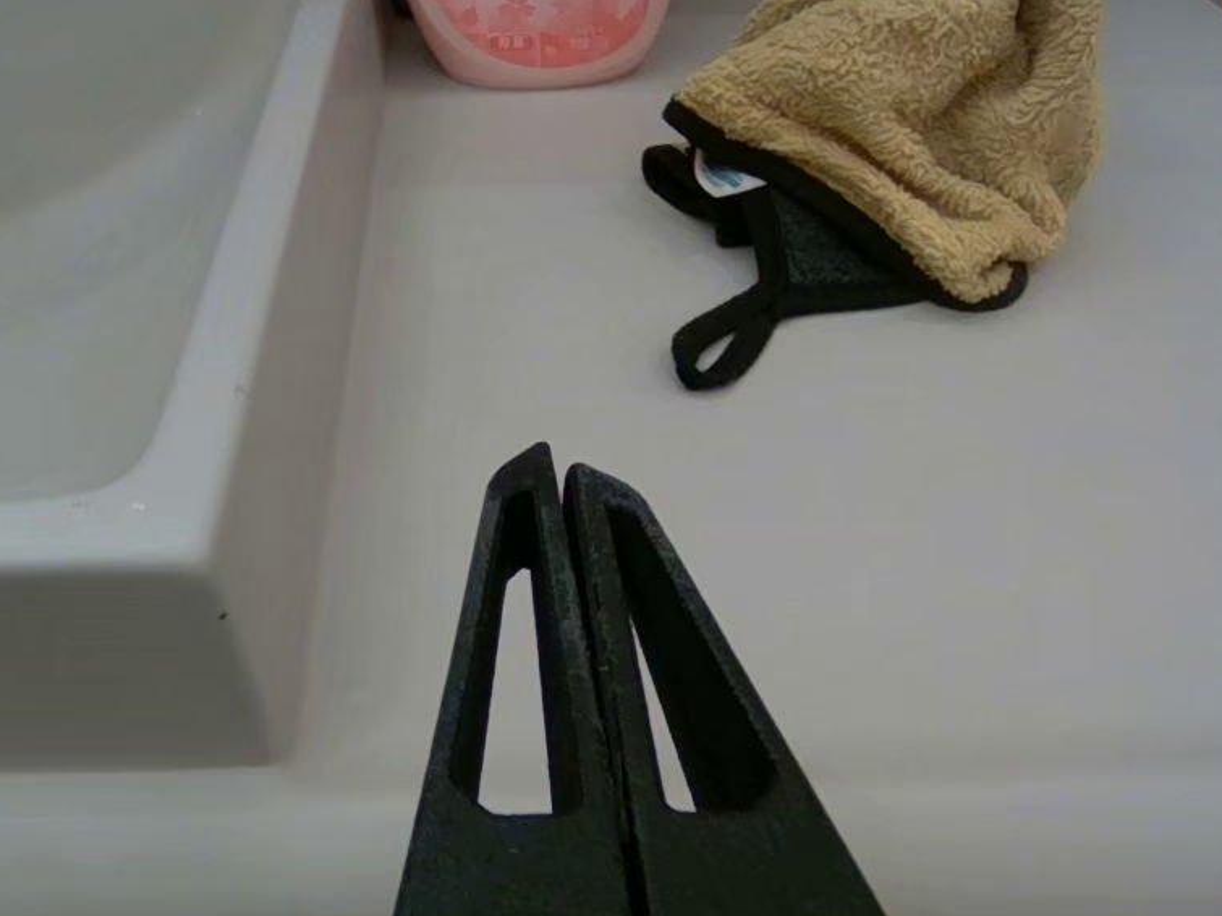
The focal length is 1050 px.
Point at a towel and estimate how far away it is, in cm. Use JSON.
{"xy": [895, 97], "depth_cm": 29.4}
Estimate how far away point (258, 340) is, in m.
0.22
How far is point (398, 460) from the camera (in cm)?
27.2
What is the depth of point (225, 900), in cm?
18.4
